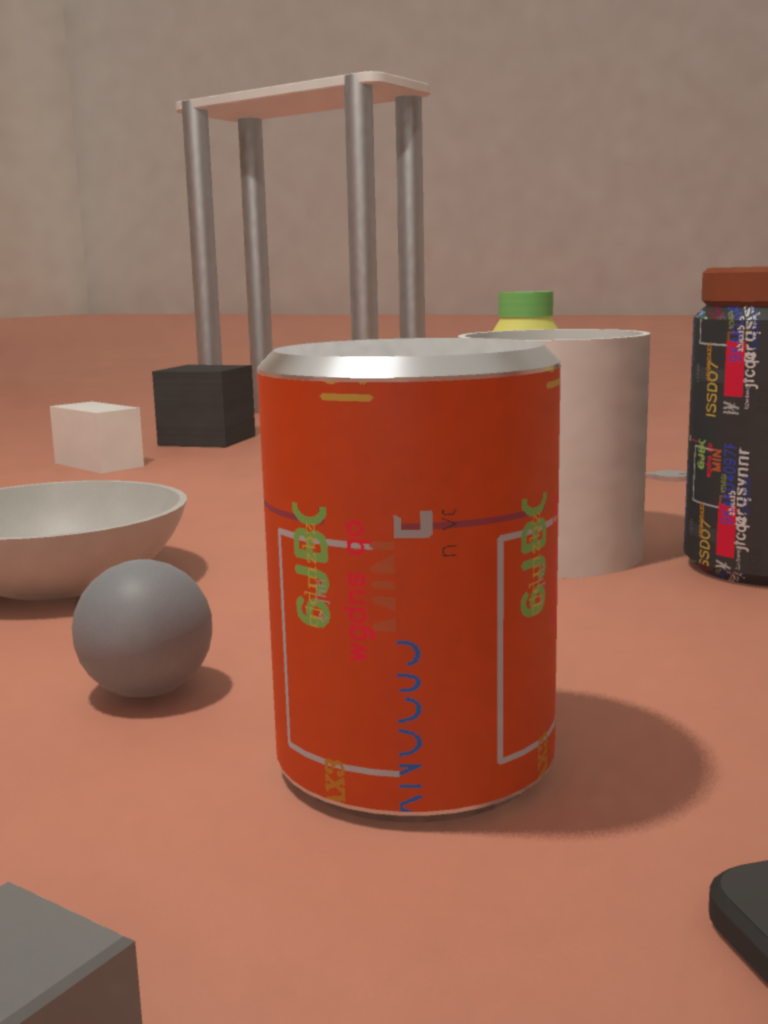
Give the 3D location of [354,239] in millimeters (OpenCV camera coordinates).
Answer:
(-23, -215, 814)

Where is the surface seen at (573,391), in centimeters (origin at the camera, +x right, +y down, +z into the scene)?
(7.7, -4.9, 42.1)

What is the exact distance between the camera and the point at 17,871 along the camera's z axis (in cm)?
22.9

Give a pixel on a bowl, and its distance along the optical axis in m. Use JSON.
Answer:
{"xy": [82, 551], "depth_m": 0.398}

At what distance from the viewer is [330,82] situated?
0.80 meters

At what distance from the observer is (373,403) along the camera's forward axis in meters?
0.22

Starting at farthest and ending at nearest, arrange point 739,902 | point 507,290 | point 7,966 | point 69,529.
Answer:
point 507,290
point 69,529
point 739,902
point 7,966

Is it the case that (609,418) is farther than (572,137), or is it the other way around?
(572,137)

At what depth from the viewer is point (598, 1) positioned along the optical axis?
9.511 ft

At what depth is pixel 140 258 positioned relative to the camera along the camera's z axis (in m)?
4.19

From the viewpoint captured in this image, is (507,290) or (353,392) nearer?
(353,392)

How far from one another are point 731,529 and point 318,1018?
0.29m

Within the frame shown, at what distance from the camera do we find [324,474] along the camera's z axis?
0.750ft

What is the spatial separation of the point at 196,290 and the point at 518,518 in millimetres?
741

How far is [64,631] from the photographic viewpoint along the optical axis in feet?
1.27

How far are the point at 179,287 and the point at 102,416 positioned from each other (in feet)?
11.63

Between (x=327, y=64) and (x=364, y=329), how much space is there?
9.782 ft

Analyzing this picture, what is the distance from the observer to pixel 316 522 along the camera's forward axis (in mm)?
232

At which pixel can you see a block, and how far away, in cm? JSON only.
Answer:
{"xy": [97, 436], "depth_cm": 70.1}
